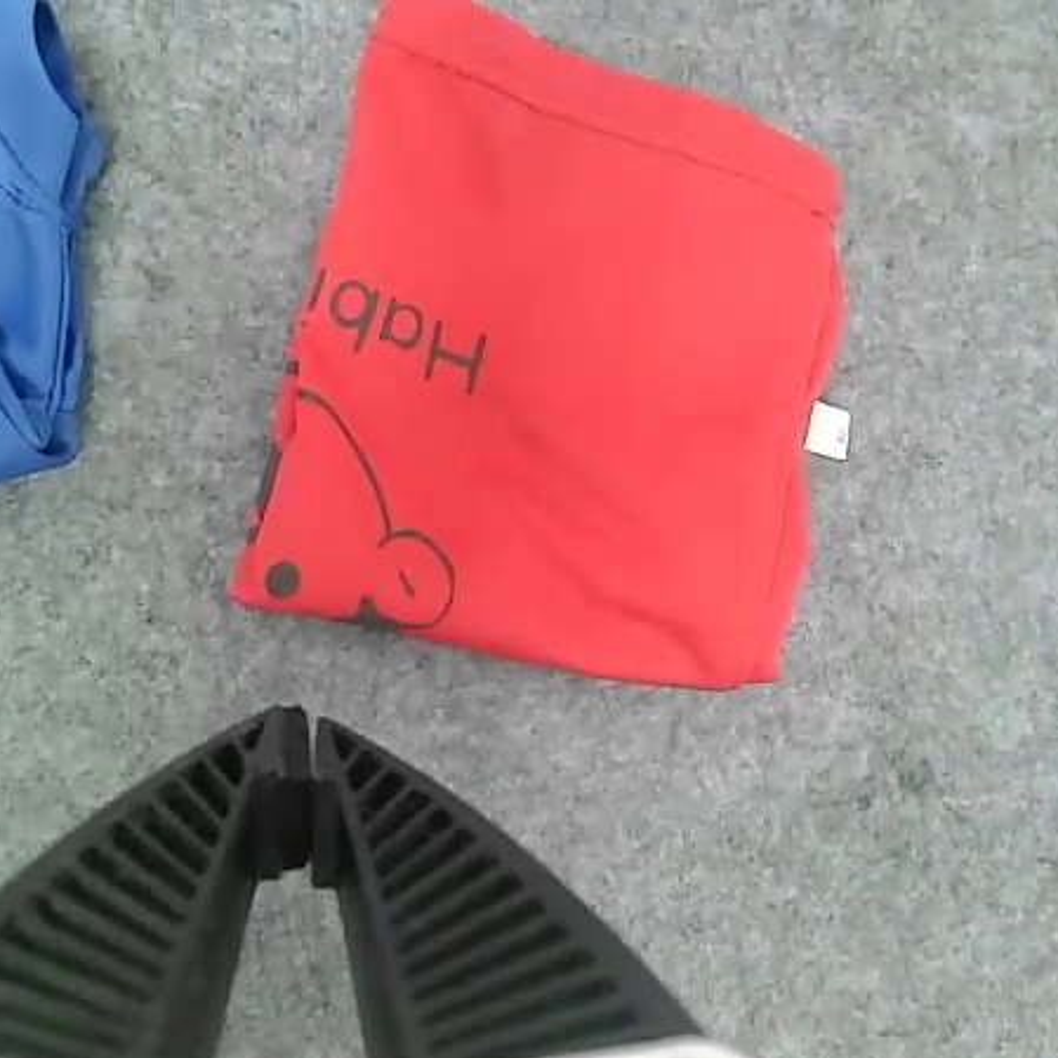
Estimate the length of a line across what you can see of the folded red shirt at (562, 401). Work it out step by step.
Physical span ≈ 16.2 cm
Endpoints: (499, 654), (643, 78)
Span in the image = √((643 - 499)² + (654 - 78)²) = 594 px
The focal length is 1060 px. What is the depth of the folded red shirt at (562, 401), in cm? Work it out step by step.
Distance from the camera = focal length × physical span / span in the image = 1060 × 16.2 / 594 = 28.9 cm
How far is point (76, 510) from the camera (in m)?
0.281
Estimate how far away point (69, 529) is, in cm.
28.0
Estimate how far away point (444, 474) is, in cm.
28.7
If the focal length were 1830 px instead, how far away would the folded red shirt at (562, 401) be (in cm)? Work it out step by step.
Distance from the camera = focal length × physical span / span in the image = 1830 × 16.2 / 594 = 49.9 cm
